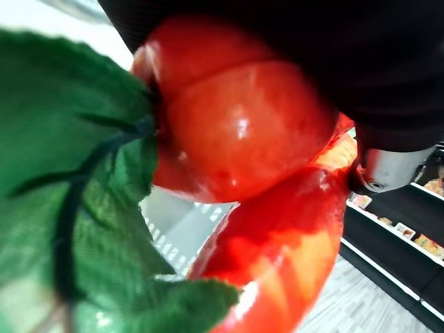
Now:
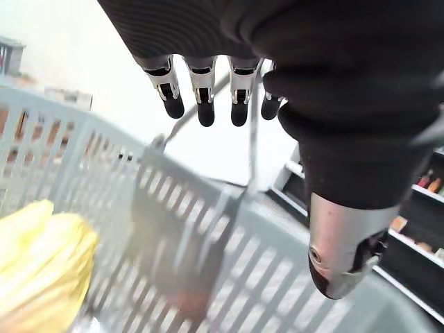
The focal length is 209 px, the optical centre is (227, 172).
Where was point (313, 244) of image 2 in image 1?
moved
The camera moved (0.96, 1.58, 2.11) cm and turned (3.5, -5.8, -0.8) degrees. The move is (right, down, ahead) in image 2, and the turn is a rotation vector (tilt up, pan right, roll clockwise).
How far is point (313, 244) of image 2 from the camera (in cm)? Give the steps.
Same point in image 1: it moved, so can't triangulate
Depth by eye ≈ 8.3 cm
